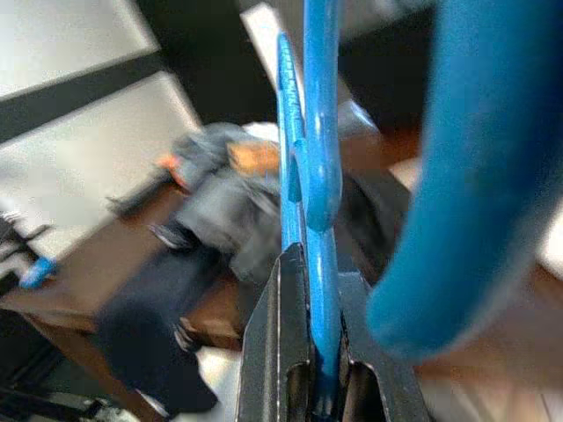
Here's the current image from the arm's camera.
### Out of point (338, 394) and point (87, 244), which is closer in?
point (338, 394)

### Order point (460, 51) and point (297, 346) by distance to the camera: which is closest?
point (460, 51)

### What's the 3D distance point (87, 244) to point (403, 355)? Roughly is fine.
86 cm

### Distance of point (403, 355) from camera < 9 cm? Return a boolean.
true

